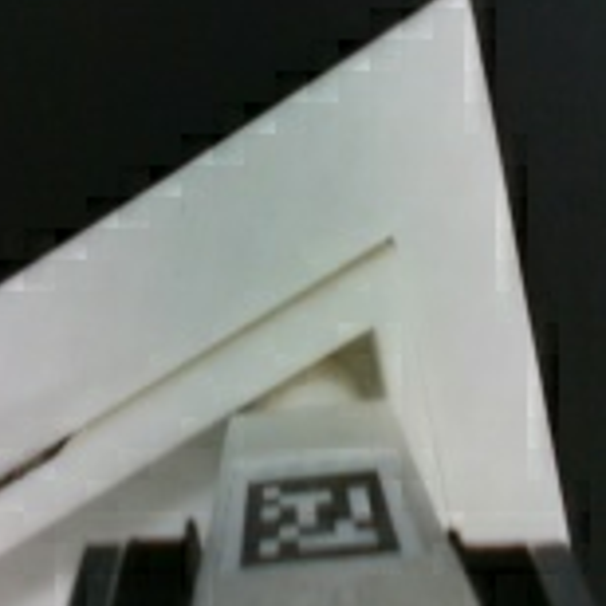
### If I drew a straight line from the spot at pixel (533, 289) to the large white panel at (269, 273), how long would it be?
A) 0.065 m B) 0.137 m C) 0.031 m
A

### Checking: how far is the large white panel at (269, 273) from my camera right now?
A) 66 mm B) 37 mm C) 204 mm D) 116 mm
D

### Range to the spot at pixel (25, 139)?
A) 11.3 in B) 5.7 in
B

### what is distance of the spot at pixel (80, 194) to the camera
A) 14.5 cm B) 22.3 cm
A

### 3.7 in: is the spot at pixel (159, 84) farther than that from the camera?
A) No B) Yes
B

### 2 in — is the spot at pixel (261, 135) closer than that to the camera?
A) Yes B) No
B

